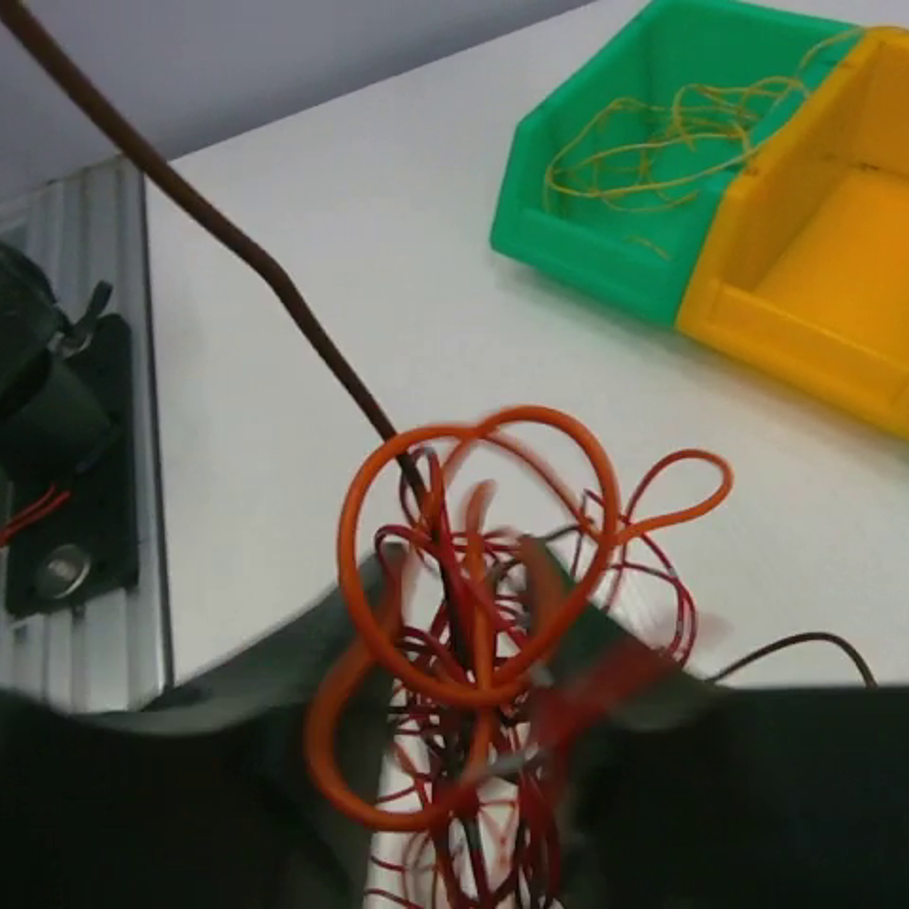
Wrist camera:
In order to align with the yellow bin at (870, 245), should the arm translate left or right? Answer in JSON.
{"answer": "right"}
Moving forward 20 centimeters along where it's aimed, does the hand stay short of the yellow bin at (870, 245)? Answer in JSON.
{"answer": true}
